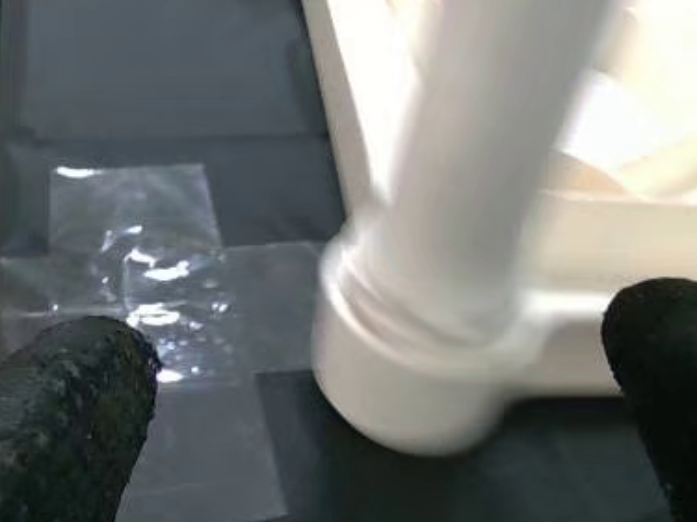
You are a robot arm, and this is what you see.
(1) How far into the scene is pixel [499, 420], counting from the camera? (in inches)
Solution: About 8 in.
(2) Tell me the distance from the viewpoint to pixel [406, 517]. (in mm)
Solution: About 185 mm.
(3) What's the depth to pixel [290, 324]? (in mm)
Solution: About 226 mm.
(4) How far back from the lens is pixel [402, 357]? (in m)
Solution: About 0.18 m.
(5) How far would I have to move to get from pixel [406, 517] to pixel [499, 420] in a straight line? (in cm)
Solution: About 4 cm.
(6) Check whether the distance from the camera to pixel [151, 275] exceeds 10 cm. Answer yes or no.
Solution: Yes.
